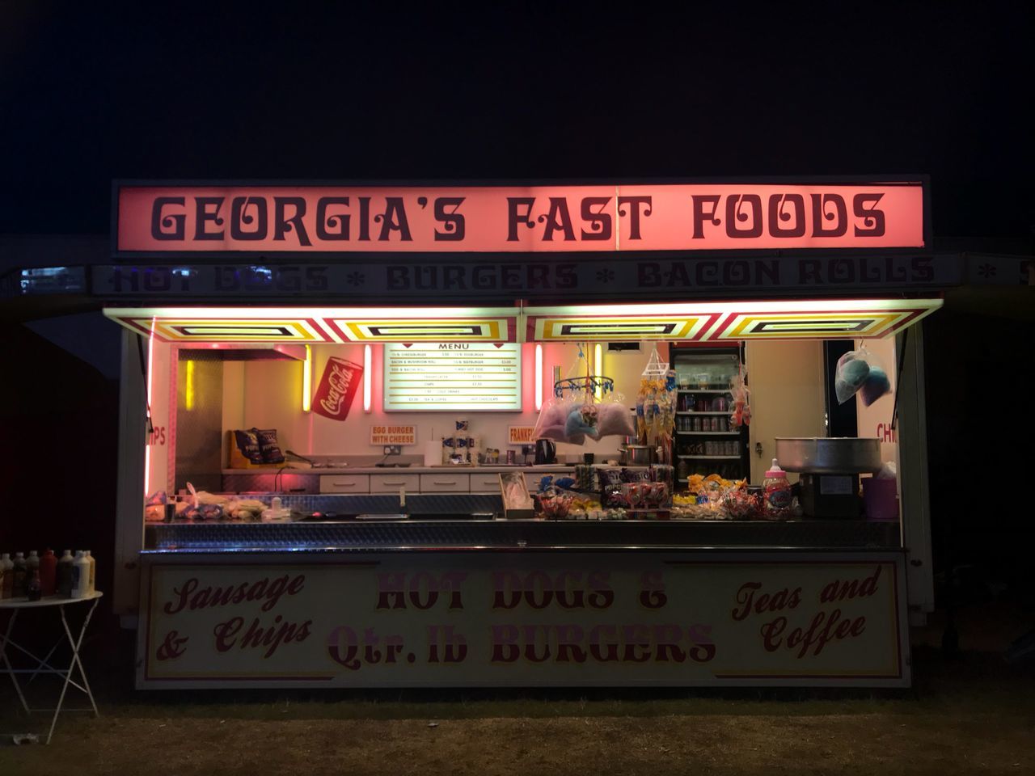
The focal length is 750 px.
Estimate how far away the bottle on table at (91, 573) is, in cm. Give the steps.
Opposite edges: (89, 550), (92, 594)
Real span ~ 27.7 cm
Apparent span = sqrt((92 - 89)**2 + (594 - 550)**2) = 44 px
Distance from the camera = focal length * real span / apparent span = 750 * 27.7 / 44 = 472.2 cm
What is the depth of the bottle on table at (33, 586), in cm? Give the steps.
Opposite edges: (34, 567), (34, 601)
Real span ~ 20.5 cm
Apparent span = 601 - 567 = 34 px
Distance from the camera = focal length * real span / apparent span = 750 * 20.5 / 34 = 452.2 cm
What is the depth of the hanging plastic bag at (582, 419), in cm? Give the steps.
Opposite edges: (582, 403), (582, 437)
Real span ~ 26.8 cm
Apparent span = 437 - 403 = 34 px
Distance from the camera = focal length * real span / apparent span = 750 * 26.8 / 34 = 591.2 cm
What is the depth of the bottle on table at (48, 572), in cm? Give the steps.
Opposite edges: (49, 548), (46, 596)
Real span ~ 30.4 cm
Apparent span = sqrt((49 - 46)**2 + (596 - 548)**2) = 48 px
Distance from the camera = focal length * real span / apparent span = 750 * 30.4 / 48 = 475.0 cm
